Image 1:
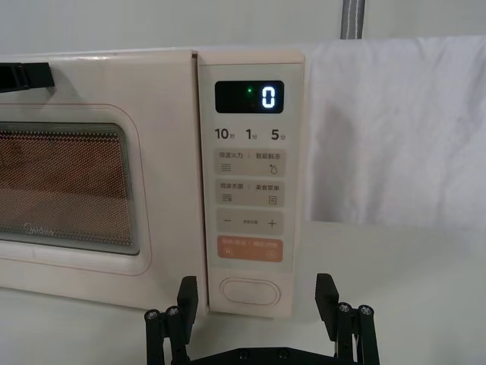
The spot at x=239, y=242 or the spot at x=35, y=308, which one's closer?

the spot at x=239, y=242

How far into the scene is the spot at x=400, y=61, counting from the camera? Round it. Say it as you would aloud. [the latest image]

forty-nine centimetres

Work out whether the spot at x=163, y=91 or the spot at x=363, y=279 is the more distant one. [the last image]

the spot at x=363, y=279

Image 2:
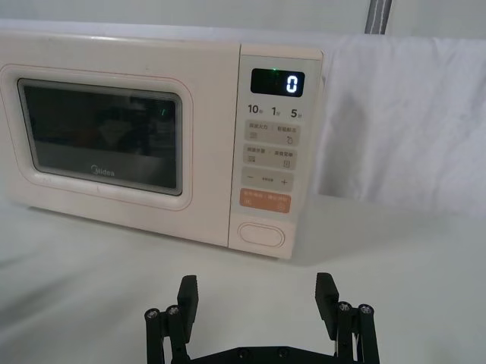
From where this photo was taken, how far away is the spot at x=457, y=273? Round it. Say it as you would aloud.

forty centimetres

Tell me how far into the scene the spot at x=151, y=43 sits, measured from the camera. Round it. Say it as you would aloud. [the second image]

thirty-one centimetres

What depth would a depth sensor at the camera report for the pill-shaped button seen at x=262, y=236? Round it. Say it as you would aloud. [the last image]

thirty-six centimetres

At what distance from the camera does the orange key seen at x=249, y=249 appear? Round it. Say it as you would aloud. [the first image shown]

twenty-seven centimetres

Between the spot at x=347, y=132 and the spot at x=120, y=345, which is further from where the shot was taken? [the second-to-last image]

the spot at x=347, y=132

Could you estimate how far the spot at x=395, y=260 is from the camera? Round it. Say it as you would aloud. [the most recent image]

forty-one centimetres

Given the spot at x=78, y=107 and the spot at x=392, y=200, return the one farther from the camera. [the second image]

the spot at x=392, y=200

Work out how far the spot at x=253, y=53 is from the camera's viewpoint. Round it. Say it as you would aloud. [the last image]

twenty-nine centimetres

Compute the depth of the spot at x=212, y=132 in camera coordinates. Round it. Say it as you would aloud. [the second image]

thirty-three centimetres

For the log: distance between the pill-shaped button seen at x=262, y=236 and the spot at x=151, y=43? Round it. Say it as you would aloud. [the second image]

twenty-five centimetres

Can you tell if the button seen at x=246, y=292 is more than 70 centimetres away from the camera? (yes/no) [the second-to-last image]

no

